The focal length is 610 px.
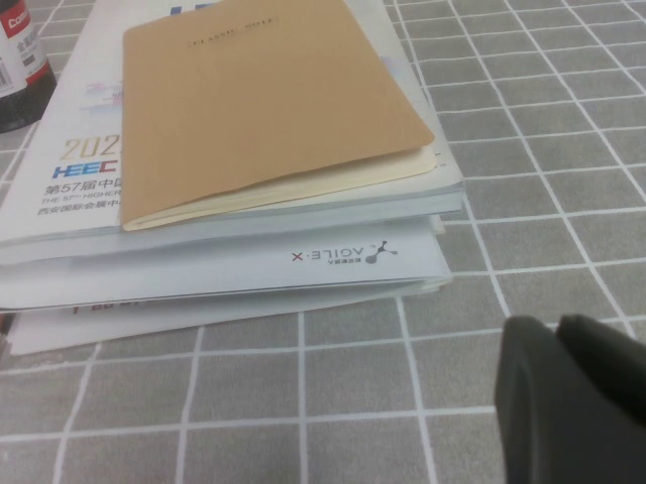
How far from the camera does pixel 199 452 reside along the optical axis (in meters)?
0.244

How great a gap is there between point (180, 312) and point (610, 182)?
0.250m

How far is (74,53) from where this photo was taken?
40.4cm

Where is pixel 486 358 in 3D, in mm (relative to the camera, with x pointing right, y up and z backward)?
(74, -48, -267)

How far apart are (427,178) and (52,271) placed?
0.177 meters

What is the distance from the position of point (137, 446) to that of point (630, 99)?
0.378 meters

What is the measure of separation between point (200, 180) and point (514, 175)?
0.193 meters

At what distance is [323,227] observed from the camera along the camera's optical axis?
276 mm

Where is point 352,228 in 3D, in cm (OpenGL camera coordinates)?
(1.9, 1.0, -29.9)

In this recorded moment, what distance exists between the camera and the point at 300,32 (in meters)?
0.360

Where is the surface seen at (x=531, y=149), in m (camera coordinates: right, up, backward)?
(0.135, 0.062, -0.382)

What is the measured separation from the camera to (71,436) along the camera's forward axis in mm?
255

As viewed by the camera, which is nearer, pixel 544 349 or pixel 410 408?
pixel 544 349

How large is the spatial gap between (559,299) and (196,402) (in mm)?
173

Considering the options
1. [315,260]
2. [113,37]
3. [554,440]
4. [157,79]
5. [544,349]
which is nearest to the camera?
[554,440]

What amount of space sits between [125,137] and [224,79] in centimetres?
6.4

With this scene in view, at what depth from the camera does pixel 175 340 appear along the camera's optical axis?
288 mm

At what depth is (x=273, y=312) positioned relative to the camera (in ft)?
0.964

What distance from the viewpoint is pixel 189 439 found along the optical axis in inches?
9.80

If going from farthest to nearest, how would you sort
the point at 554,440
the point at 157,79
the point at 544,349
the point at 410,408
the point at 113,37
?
1. the point at 113,37
2. the point at 157,79
3. the point at 410,408
4. the point at 544,349
5. the point at 554,440

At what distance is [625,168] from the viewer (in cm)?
35.9

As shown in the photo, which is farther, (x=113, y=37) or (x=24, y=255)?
(x=113, y=37)

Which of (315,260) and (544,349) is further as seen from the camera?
(315,260)
